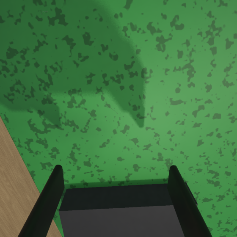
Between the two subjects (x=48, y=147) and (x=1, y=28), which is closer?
(x=1, y=28)

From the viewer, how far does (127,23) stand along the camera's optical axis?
0.432ft

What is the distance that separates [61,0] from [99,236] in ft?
0.643

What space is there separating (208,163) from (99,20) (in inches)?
6.17

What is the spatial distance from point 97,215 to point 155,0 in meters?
0.175

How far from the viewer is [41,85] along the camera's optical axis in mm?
146

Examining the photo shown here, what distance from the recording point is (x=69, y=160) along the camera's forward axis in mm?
170

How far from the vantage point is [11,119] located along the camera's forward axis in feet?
0.511

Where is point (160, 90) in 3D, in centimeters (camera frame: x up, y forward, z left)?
(2.3, 14.9, -3.4)

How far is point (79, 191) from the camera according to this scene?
17.6 cm

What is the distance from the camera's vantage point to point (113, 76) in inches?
5.68

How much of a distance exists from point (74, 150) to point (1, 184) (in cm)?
126.2

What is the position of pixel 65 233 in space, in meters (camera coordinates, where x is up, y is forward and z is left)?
(-0.104, 0.165, 0.048)

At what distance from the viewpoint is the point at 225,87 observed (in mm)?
148

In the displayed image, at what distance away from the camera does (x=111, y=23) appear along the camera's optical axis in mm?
131

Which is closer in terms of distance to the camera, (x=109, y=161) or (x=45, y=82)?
(x=45, y=82)
